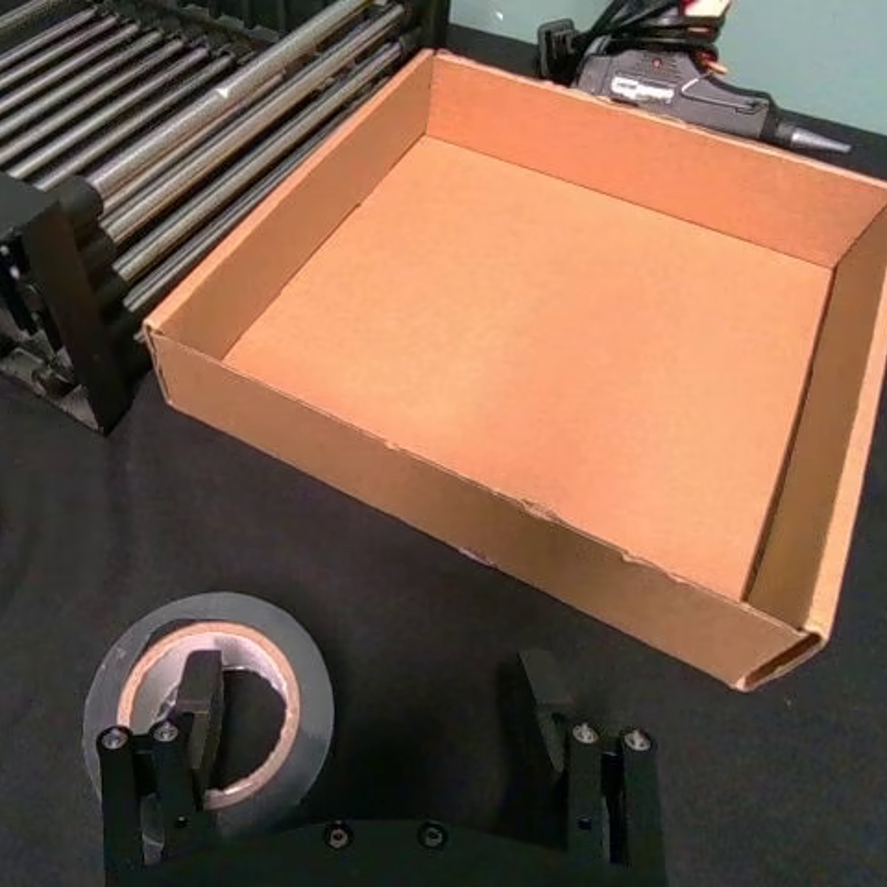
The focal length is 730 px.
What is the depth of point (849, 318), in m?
0.250
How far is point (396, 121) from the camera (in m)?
0.319
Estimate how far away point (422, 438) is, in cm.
24.7
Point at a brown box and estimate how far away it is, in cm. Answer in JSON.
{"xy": [575, 331], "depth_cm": 27.7}
